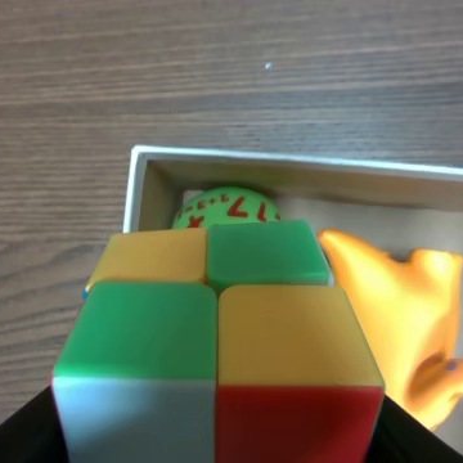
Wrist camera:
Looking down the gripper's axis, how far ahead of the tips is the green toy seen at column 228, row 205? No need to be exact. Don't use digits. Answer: four inches
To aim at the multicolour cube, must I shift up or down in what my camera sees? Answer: up
